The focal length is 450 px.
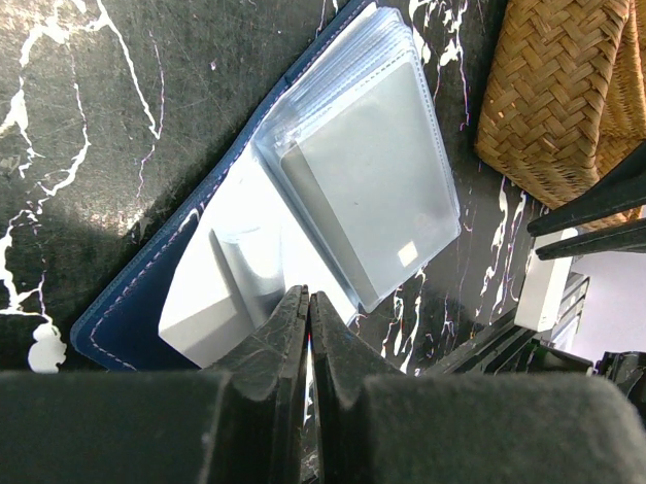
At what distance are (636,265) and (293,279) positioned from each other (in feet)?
2.183

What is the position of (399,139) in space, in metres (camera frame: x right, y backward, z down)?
(0.026, -0.153, -0.035)

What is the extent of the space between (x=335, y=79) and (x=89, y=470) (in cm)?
12.8

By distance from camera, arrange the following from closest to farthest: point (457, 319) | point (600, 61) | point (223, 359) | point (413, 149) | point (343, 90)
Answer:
point (223, 359) < point (343, 90) < point (413, 149) < point (600, 61) < point (457, 319)

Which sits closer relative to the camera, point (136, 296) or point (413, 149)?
point (136, 296)

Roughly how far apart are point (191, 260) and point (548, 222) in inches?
5.22

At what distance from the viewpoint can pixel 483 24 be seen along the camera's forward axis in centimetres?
24.7

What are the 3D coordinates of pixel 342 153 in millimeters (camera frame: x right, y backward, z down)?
(6, -143, -28)

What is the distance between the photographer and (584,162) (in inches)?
9.05

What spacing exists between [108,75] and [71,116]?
0.044 ft

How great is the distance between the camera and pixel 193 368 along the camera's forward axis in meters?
0.128

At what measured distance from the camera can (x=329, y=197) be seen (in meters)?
0.149

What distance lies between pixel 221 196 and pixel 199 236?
13mm

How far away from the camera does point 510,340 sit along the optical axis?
425mm

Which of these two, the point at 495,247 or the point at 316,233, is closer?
the point at 316,233

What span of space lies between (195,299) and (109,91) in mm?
57

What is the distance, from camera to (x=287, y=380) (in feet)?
0.267

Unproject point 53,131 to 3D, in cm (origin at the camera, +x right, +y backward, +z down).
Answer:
(-6.1, -9.8, -2.5)

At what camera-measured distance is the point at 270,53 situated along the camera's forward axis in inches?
5.51

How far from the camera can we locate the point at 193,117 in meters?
0.124

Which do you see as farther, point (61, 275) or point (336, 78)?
point (336, 78)

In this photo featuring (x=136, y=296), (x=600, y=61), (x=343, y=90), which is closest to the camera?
(x=136, y=296)

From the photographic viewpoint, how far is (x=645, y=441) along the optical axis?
3.1 centimetres
